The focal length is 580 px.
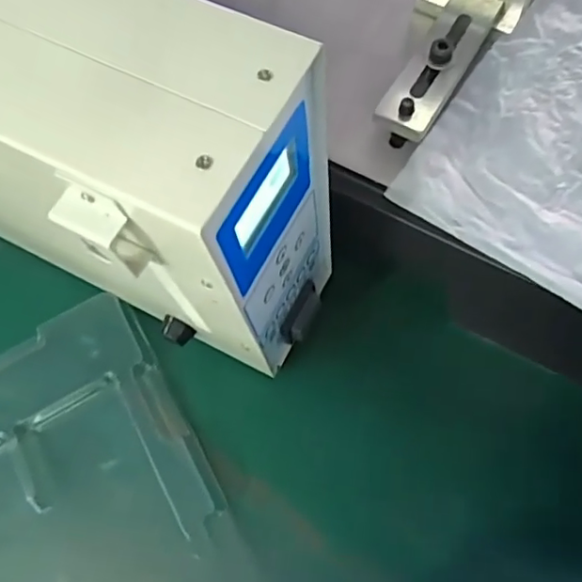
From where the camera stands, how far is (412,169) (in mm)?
317

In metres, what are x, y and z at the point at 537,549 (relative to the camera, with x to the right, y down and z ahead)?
(0.137, 0.142, 0.321)

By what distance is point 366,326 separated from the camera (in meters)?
0.387

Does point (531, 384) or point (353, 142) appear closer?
point (353, 142)

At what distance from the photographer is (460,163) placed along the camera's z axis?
0.319 metres

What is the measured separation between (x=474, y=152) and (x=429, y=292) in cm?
10.2

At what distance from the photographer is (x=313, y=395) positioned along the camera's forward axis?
1.238ft

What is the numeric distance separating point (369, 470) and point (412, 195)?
6.67 inches

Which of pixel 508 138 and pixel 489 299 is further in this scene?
pixel 489 299

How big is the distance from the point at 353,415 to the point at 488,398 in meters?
0.087

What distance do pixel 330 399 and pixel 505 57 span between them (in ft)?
0.777

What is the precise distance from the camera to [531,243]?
0.299 meters

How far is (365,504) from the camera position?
35.0 cm

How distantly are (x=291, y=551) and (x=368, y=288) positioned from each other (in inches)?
6.52

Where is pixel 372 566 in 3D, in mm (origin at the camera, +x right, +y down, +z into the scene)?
(47, 154, 332)

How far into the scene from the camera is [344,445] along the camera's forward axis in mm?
367

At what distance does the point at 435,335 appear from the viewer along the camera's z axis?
0.381 meters

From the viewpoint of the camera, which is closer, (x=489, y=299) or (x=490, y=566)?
(x=490, y=566)

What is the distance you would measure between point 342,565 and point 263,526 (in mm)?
49

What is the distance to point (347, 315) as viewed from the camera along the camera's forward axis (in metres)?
0.387

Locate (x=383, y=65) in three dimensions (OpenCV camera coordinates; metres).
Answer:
(0.058, -0.142, 0.355)
